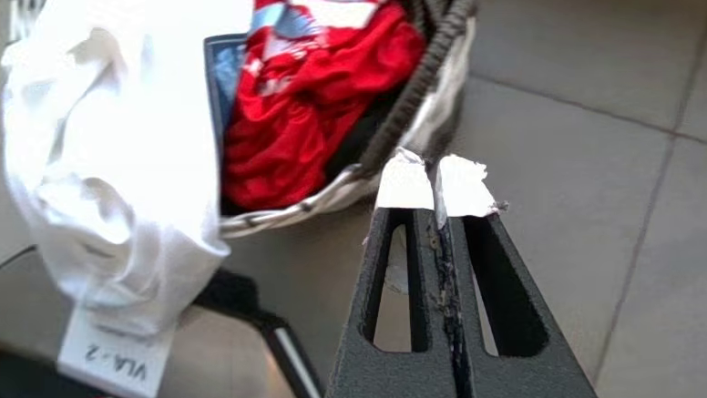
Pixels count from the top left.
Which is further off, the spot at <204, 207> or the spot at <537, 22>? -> the spot at <537, 22>
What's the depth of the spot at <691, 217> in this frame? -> 0.648 meters
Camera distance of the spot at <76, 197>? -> 0.428 meters
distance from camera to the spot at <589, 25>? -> 0.711 meters
